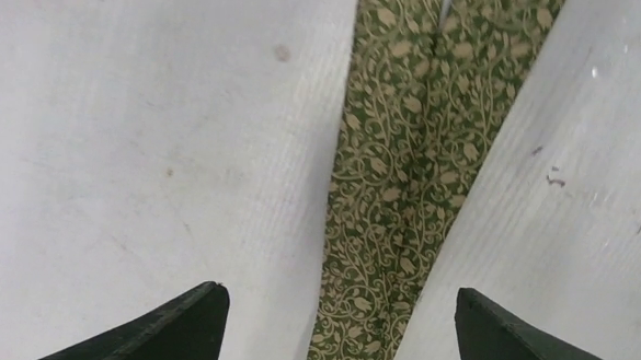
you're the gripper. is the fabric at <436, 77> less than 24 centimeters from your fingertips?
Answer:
Yep
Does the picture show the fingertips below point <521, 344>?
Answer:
Nope
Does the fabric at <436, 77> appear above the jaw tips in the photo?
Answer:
Yep
